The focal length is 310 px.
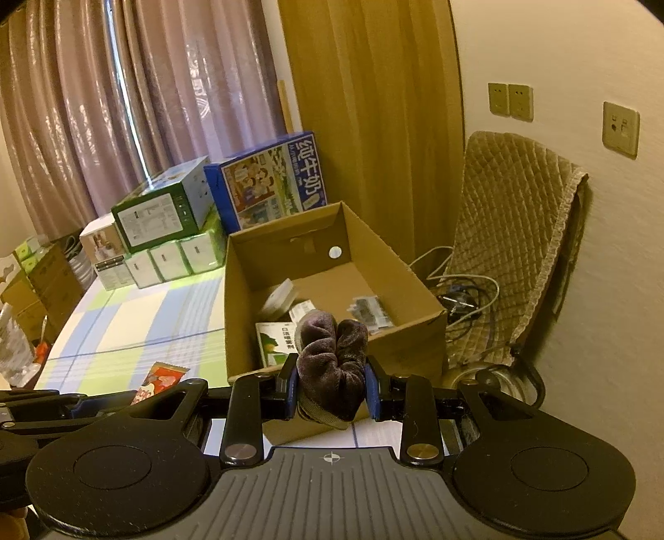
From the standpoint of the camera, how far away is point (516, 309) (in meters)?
0.681

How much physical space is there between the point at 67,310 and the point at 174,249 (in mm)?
1080

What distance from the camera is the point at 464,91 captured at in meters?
0.746

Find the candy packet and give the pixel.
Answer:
(160, 380)

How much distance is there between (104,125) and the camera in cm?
119.1

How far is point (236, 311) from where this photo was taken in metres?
0.399

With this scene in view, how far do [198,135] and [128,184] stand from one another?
49.7cm

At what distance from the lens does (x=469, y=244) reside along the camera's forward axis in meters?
0.862

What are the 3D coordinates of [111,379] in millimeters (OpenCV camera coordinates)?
(-403, 171, 453)

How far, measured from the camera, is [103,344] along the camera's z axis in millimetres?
538

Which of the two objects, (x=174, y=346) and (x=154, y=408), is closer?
(x=154, y=408)

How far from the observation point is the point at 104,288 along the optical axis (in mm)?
710

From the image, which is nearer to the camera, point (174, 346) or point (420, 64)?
point (174, 346)

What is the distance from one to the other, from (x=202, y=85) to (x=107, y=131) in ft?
1.956

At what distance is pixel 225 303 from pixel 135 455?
32.0cm

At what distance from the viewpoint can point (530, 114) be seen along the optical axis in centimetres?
53.3

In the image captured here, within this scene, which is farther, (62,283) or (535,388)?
(62,283)

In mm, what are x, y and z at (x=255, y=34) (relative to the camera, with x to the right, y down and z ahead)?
(-368, -1247, 1132)

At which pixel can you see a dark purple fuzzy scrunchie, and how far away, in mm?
(332, 366), 123 mm
